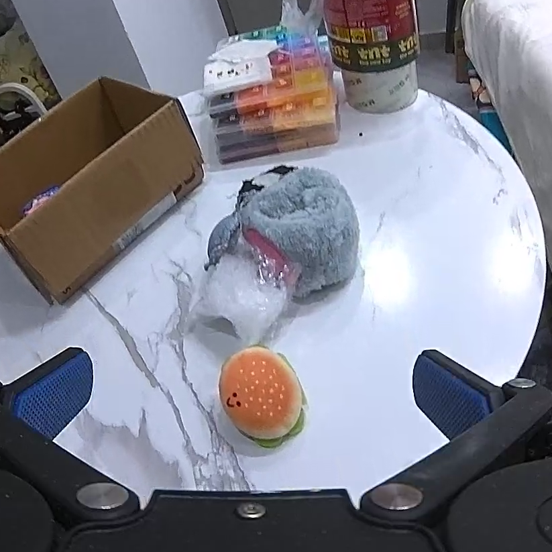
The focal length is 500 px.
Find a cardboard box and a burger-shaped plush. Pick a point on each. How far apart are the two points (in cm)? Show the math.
Cardboard box: at (119, 147), depth: about 42.6 cm
Burger-shaped plush: at (261, 392), depth: about 29.8 cm
Gap across the image: about 21.2 cm
Depth gap = 42.6 - 29.8 = 12.8 cm
Distance = sqrt(gap across the image^2 + depth gap^2) = sqrt(21.2^2 + 12.8^2) = 24.8 cm
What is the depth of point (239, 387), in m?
0.302
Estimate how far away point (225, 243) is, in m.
0.382
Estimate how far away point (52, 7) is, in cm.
103.1
